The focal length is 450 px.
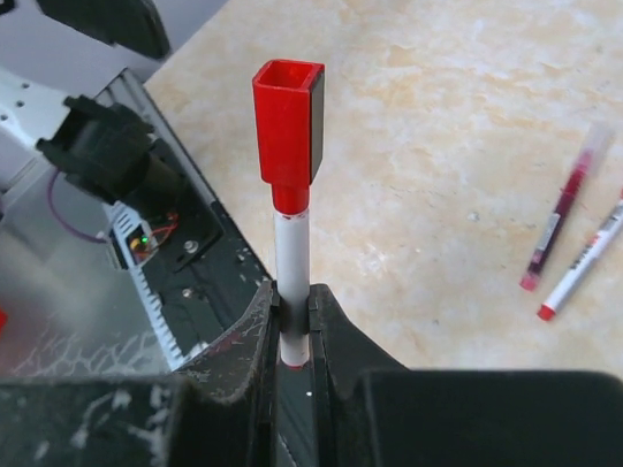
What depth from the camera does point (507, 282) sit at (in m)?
0.329

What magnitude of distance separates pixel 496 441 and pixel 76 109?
1.489 feet

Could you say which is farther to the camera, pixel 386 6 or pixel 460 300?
pixel 386 6

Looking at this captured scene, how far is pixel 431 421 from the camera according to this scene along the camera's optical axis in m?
0.033

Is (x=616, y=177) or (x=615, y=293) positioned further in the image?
(x=616, y=177)

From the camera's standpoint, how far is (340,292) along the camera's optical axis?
1.268 ft

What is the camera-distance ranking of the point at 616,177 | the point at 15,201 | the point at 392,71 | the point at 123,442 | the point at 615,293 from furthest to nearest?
the point at 15,201 > the point at 392,71 > the point at 616,177 > the point at 615,293 > the point at 123,442

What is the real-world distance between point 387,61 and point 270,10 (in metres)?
0.222

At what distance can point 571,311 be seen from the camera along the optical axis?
0.992 feet

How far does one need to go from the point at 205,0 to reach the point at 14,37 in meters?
0.270

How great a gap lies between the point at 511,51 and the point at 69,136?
40.9 centimetres

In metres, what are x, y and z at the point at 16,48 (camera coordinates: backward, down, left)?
(-0.620, -0.257, 0.410)

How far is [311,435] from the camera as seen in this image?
34.5 cm

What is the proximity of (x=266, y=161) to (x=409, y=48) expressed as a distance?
1.381 ft

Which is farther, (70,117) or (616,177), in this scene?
(70,117)

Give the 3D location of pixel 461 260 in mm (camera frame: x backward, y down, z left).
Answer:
(-350, 21, -116)

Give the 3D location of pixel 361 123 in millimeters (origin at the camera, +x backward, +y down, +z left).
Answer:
(-451, -110, -50)

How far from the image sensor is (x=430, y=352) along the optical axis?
0.334 m

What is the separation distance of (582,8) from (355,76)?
0.699 feet

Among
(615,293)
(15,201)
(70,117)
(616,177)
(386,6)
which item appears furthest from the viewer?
(15,201)

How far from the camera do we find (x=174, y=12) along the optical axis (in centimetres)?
67.7

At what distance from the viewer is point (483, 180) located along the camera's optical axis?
36.9 cm

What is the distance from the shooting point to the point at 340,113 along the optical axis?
1.541 feet
